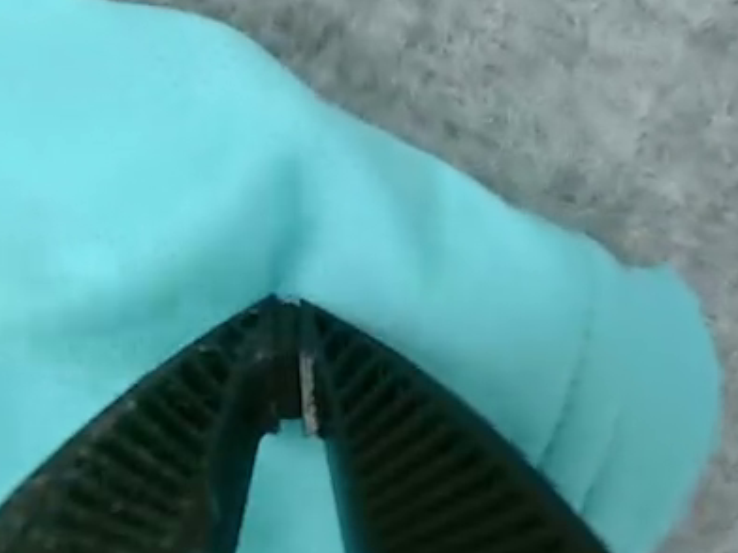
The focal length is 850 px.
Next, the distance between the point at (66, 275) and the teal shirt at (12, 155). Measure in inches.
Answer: 0.7 in
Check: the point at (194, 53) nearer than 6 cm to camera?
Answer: No
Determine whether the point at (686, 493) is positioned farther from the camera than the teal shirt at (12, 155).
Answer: Yes
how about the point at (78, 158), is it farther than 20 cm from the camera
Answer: No
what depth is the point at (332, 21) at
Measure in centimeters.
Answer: 12.5 cm
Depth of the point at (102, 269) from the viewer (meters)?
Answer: 0.121 m
